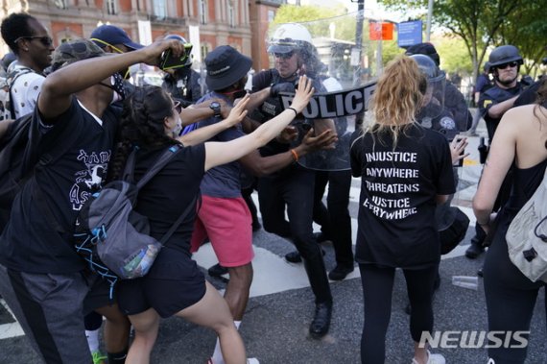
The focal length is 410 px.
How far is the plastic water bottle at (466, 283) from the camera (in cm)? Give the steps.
Edge pixels: (451, 280), (478, 283)
True size ≈ 22.2 cm
Size in the image = √((478 − 451)² + (283 − 280)²) = 27 px
Depth = focal length × true size ÷ size in the image = 410 × 22.2 ÷ 27 = 337.1 cm
